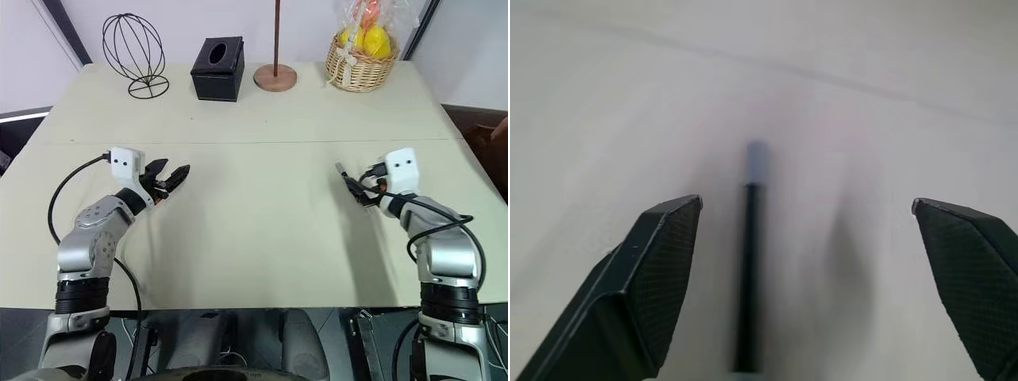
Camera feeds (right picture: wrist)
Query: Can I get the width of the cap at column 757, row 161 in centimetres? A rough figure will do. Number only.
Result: 1
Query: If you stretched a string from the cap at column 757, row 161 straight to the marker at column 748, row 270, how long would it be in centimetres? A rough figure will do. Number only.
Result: 6
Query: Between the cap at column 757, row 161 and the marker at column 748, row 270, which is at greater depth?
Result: cap
